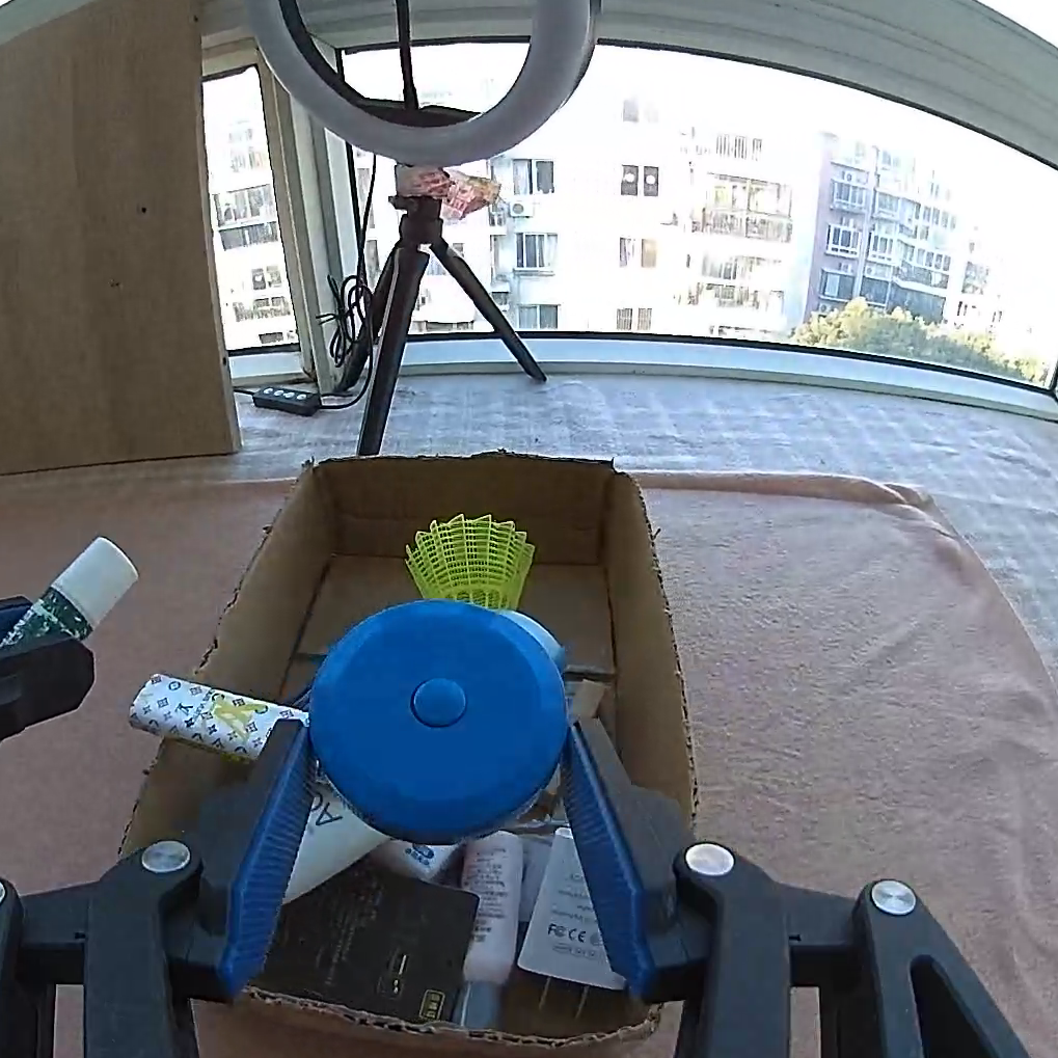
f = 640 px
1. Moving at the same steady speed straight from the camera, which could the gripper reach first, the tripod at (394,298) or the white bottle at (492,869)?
The white bottle.
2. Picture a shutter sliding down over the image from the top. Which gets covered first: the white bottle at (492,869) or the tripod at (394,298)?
The tripod.
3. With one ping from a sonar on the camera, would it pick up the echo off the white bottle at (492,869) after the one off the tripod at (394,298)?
No.
